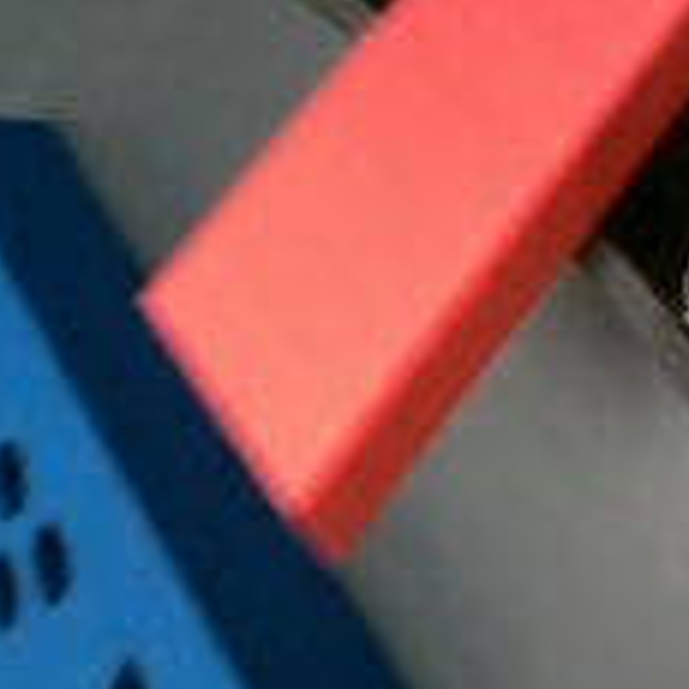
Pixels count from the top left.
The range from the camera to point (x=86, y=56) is 34.4 cm.
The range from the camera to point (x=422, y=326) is 14.2 cm.
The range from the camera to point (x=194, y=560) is 26.0 cm.
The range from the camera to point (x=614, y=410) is 22.7 cm.
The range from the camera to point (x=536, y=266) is 15.2 cm.
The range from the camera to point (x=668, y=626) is 22.2 cm.
